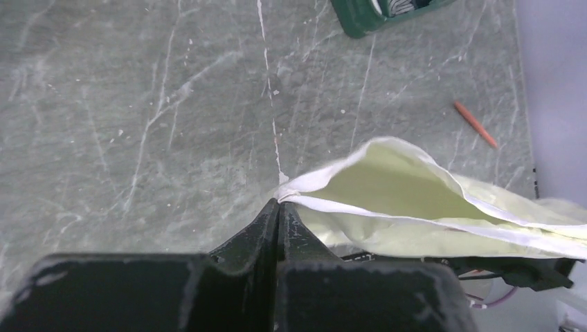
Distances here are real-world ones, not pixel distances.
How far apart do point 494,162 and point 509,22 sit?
31.6 cm

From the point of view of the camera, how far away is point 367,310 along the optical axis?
1.21 inches

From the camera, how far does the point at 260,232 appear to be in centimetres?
9.7

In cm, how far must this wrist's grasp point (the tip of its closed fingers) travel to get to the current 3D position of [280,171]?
27.6

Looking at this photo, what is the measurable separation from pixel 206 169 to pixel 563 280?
0.515 metres

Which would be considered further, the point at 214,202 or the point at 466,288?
the point at 466,288

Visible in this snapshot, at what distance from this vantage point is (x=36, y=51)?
320 mm

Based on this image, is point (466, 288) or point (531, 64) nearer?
point (466, 288)

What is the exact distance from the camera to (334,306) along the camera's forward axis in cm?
3.1

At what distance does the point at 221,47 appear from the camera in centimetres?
39.9

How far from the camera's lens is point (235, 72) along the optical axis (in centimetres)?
40.5

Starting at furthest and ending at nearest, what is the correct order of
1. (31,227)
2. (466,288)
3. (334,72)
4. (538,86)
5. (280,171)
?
(538,86) > (466,288) > (334,72) > (280,171) > (31,227)

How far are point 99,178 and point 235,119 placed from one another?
0.175m

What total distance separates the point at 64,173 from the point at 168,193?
0.360ft

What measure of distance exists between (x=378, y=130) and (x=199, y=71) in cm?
29.1

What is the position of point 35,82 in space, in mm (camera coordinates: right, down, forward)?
(-278, -92, 319)

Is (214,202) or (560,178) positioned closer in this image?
(214,202)

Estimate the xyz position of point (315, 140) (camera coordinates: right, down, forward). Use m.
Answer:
(0.034, -0.041, 0.448)

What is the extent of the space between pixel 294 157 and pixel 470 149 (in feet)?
1.231

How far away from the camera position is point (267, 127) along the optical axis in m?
0.420

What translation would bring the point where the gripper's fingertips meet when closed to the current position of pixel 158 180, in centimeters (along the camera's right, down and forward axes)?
(-15.8, -0.2, 21.3)

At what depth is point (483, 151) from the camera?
596 mm

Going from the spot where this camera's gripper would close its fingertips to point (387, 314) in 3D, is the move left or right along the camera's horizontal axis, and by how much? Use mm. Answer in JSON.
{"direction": "right", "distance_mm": 16}

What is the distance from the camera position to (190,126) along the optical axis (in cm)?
38.0

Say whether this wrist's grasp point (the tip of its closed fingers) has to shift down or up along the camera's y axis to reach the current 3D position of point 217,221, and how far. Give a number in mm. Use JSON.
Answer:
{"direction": "down", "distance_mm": 53}

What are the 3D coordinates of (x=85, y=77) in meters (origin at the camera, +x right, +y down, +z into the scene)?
(-0.236, -0.103, 0.337)

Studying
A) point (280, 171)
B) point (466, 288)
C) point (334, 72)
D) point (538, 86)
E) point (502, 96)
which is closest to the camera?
point (280, 171)
